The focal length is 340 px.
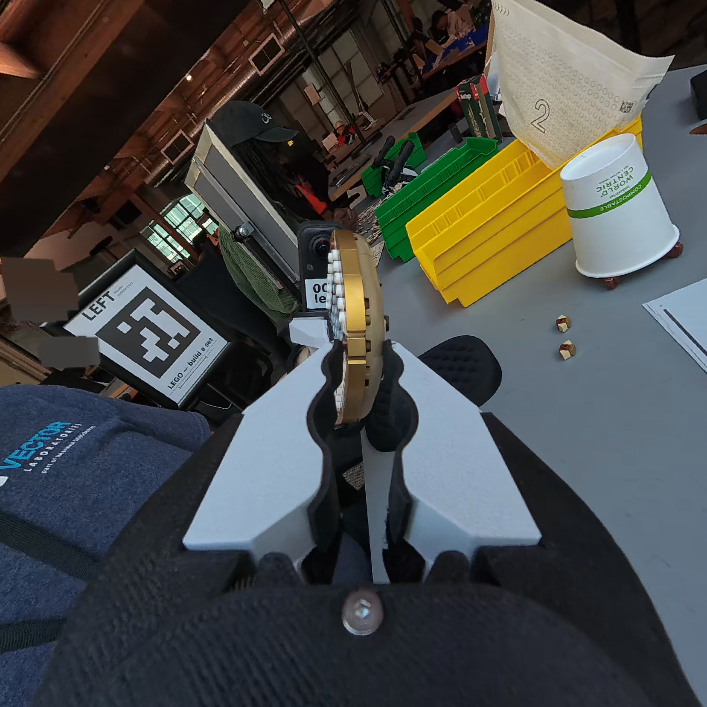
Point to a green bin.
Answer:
(429, 185)

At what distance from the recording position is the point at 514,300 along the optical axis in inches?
18.11

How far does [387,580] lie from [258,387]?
1.455 meters

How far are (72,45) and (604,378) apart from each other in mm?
5812

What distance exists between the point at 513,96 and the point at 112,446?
2.229 ft

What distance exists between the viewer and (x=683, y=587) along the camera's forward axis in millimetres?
182

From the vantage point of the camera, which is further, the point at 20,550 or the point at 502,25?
the point at 502,25

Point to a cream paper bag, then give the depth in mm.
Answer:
[557,74], 429 mm

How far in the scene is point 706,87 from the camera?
0.470 m

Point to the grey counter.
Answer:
(602, 473)

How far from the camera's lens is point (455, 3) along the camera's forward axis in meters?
3.553

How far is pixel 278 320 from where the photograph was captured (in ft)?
4.100

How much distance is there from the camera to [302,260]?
32.6 centimetres

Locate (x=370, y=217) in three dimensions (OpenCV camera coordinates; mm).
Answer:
(75, -523, 1378)

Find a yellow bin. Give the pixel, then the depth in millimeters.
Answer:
(491,229), 450 millimeters

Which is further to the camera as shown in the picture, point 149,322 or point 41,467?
point 149,322

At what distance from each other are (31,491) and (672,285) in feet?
1.915

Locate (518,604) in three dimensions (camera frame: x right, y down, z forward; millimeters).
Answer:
(25, 37, 48)

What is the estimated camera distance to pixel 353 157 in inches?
93.62

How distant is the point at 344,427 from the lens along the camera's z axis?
20.01 inches

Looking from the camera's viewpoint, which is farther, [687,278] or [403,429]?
[687,278]

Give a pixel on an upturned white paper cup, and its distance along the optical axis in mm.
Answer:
(619, 216), 324 mm
